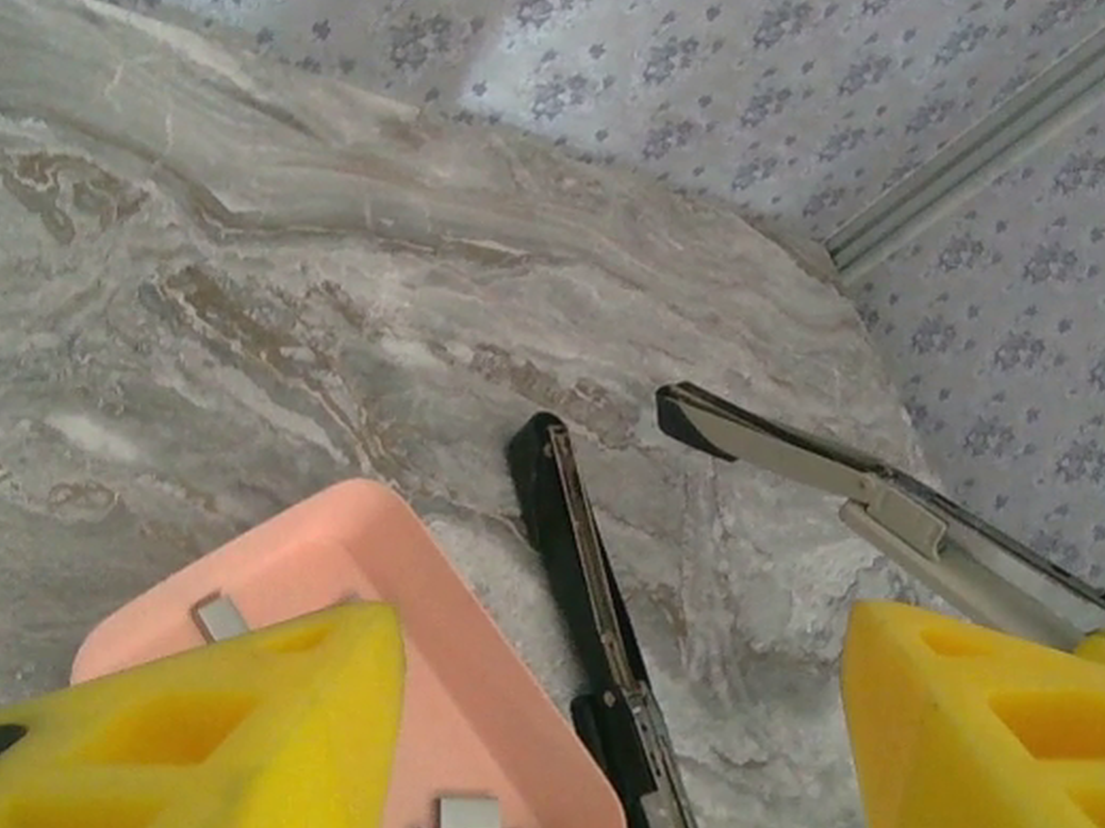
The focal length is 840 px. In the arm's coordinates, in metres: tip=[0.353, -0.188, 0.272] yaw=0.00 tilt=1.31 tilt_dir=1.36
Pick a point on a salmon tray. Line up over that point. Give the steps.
Salmon tray: at (490, 692)
Where the gripper would land: below the image
Gap right in the image ≈ 0.114 m
Gap up in the image ≈ 0.096 m
Image right, in the arm's axes = (cos(yaw), sin(yaw)) = (cos(0.00), sin(0.00)) = (1.000, 0.000)
Image up, in the arm's axes = (-sin(yaw), cos(yaw)) = (0.000, 1.000)
Move = gap right * image right + gap up * image up = 0.114 * (1.000, 0.000) + 0.096 * (0.000, 1.000) = (0.114, 0.096) m
Target = tip + move = (0.353, -0.188) + (0.114, 0.096) = (0.467, -0.092) m
Length of the move = sqrt(0.114^2 + 0.096^2) = 0.149 m
Already lined up (within 0.02 m)? 0.149 >= 0.02, so no
